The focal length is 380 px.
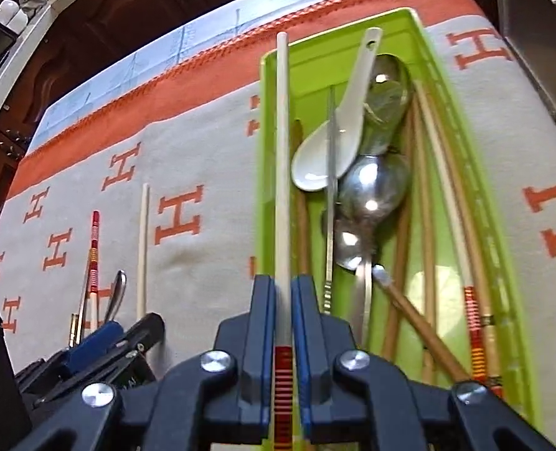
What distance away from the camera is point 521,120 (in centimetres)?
19.9

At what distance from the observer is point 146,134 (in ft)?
1.195

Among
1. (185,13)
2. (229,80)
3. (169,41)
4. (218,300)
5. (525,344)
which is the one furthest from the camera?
(185,13)

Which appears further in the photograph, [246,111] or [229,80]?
[229,80]

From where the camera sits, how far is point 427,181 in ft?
0.680

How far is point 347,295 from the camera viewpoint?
0.669ft

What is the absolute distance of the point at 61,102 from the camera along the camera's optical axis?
0.564 m

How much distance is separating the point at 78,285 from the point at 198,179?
154mm

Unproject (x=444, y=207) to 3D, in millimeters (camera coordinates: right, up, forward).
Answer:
(94, 9, 200)

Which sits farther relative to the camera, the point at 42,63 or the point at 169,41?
the point at 42,63

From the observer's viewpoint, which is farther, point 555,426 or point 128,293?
point 128,293

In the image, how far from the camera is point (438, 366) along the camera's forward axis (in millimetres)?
164

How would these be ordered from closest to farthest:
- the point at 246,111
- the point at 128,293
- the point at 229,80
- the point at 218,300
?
the point at 218,300 < the point at 128,293 < the point at 246,111 < the point at 229,80

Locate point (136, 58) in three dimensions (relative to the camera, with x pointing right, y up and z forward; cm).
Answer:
(-20.7, 23.8, 48.8)

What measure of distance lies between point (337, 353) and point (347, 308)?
0.116 metres

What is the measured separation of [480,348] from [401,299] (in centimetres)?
4.7

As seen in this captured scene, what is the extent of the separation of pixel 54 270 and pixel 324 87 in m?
0.317

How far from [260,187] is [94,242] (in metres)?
0.206

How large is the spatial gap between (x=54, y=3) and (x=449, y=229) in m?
1.026

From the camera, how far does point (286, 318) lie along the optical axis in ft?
0.394

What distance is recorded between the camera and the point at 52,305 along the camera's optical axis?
1.060 ft

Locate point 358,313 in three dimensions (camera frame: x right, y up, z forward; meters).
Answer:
(0.041, -0.046, 0.189)

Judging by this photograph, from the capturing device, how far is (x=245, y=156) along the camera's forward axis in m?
0.291
